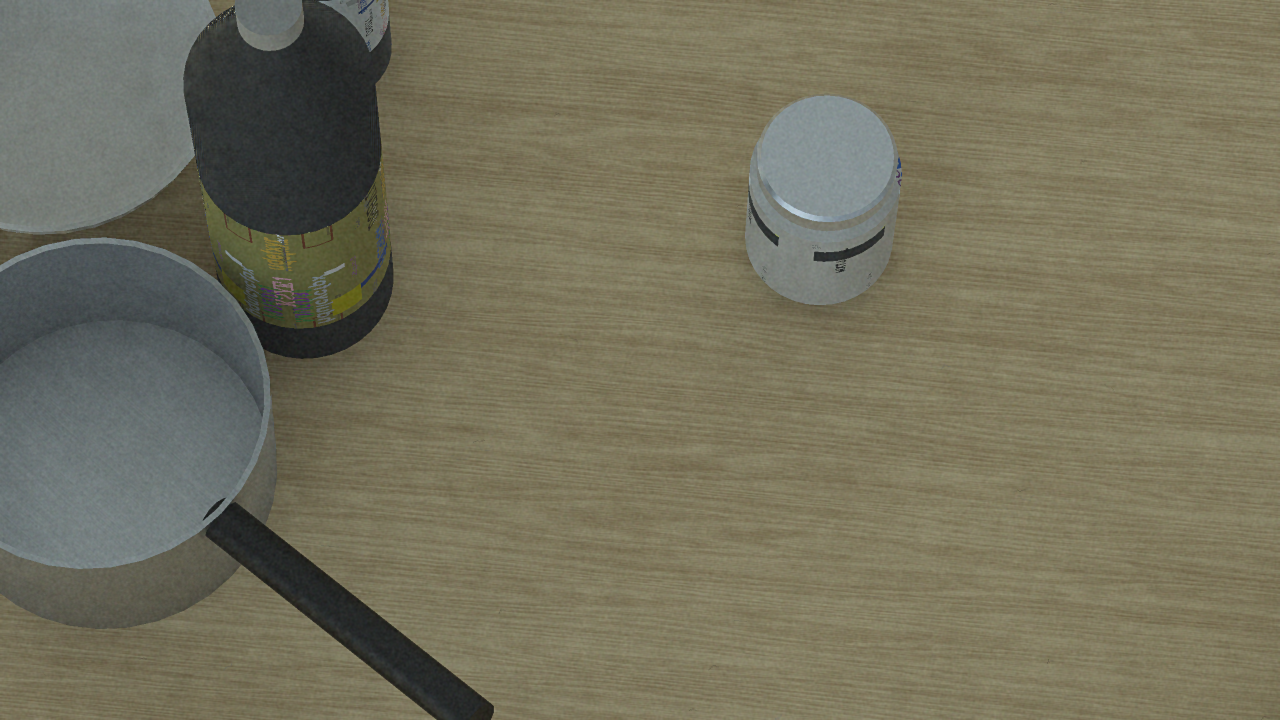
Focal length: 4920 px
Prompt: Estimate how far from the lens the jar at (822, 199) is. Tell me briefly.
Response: It's about 2.38 m away.

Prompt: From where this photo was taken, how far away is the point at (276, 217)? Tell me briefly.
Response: About 2.30 m from the camera.

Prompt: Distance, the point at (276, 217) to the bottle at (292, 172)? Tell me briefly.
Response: Somewhere around 0.05 m.

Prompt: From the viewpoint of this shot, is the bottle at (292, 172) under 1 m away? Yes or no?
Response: no

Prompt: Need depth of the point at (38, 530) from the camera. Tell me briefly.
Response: 2.42 m, roughly.

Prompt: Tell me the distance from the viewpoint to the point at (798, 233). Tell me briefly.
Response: Somewhere near 2.39 m.

